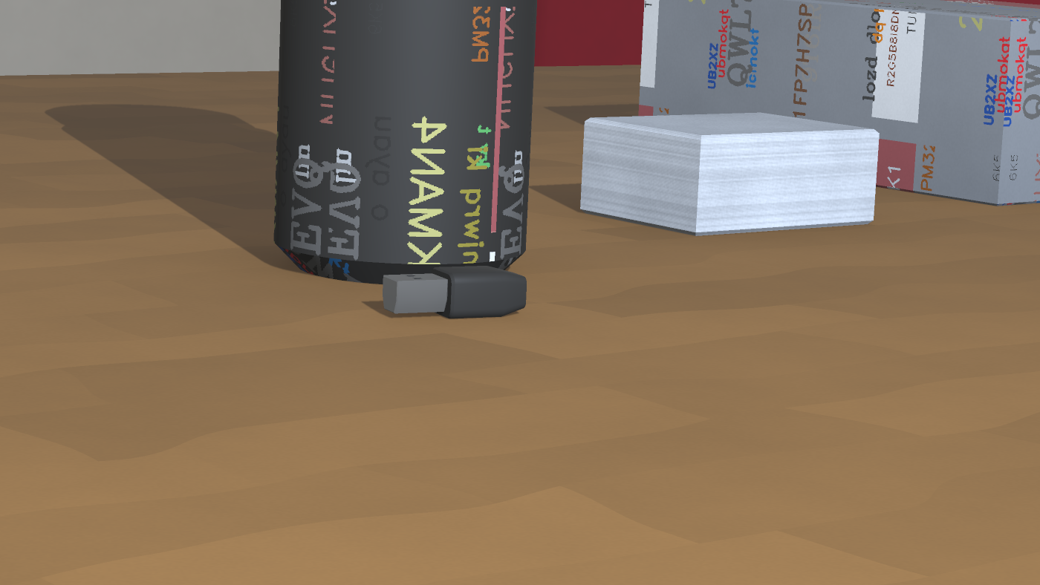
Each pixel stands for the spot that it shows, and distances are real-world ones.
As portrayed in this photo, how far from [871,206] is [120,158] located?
243 millimetres

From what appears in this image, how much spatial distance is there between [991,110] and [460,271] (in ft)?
0.968

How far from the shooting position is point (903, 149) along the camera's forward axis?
830 mm

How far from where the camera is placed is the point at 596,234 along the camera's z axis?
0.699 meters

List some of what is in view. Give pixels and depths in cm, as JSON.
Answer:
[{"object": "plug", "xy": [456, 292], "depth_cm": 55.5}]

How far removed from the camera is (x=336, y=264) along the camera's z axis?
0.597 m

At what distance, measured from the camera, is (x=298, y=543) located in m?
0.369

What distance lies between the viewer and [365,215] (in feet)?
1.940

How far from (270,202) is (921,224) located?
18.9cm

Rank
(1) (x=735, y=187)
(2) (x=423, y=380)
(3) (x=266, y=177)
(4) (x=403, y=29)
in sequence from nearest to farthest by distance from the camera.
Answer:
(2) (x=423, y=380) → (4) (x=403, y=29) → (1) (x=735, y=187) → (3) (x=266, y=177)

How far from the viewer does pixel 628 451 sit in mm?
437

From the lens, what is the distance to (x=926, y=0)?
89.6 centimetres

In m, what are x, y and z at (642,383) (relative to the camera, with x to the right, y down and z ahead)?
(0.024, 0.018, 0.496)

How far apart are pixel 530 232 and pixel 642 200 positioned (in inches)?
1.57

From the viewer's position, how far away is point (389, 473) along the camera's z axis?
1.357 feet

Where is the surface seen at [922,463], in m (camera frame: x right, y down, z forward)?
(0.068, 0.029, 0.438)

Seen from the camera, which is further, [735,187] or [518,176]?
[735,187]

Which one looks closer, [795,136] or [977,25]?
[795,136]
